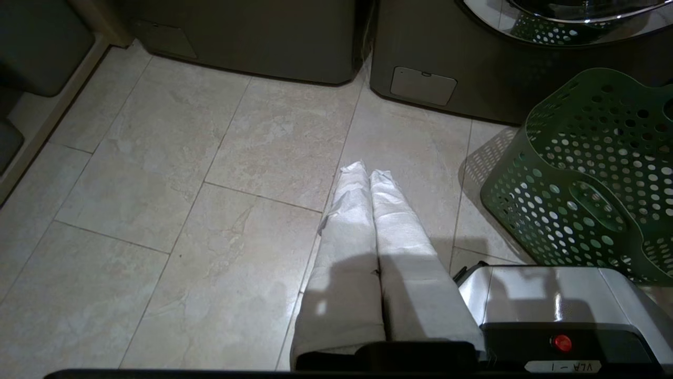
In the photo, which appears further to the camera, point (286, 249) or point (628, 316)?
point (286, 249)

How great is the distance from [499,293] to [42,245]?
107.1 centimetres

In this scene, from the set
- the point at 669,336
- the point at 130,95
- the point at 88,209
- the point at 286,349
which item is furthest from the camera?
the point at 130,95

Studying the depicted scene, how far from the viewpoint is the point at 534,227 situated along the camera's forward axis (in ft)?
2.42

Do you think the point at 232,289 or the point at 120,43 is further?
the point at 120,43

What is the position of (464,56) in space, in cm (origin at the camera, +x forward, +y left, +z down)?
(80.2, -30.5, -32.4)

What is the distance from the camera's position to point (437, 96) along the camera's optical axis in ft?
3.09

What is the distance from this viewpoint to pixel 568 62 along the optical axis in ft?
2.46

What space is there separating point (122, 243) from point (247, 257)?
0.33 metres

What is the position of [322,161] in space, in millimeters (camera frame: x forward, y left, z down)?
(949, 37, -87)

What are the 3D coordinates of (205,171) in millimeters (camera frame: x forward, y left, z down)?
(939, 357, -59)

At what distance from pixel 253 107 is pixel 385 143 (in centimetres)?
40.6

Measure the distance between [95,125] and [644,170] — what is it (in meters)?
1.40

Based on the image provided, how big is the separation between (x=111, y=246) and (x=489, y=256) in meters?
0.96

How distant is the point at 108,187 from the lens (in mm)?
923

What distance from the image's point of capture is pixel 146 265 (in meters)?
0.85

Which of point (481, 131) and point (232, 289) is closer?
point (232, 289)

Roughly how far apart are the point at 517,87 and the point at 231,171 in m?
0.78

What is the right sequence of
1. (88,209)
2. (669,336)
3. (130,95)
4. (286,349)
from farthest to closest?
1. (130,95)
2. (88,209)
3. (286,349)
4. (669,336)

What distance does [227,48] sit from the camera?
957 millimetres

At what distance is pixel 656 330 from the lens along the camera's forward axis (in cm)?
57.8

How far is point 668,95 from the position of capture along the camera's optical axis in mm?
627

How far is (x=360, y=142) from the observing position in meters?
0.97
